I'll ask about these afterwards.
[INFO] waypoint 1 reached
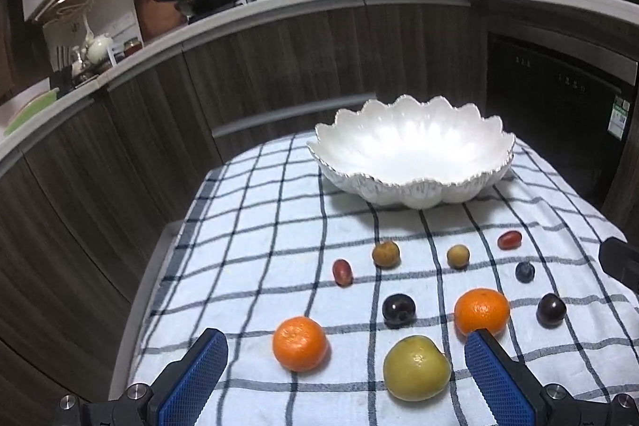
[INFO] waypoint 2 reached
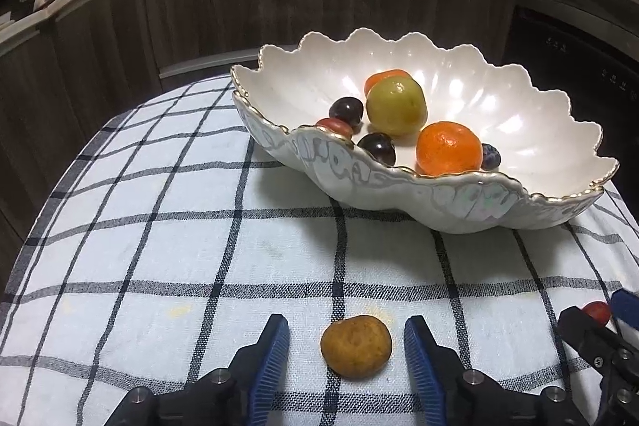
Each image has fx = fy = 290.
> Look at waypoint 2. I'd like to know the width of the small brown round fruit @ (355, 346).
2.7 centimeters
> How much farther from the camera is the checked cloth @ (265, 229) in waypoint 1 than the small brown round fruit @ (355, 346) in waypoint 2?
26.0 centimeters
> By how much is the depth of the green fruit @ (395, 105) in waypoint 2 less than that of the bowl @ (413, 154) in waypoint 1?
25.4 centimeters
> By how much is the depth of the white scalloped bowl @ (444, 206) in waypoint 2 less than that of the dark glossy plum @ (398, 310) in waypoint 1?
12.3 centimeters
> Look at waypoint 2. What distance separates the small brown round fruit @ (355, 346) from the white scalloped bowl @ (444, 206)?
6.3 centimeters
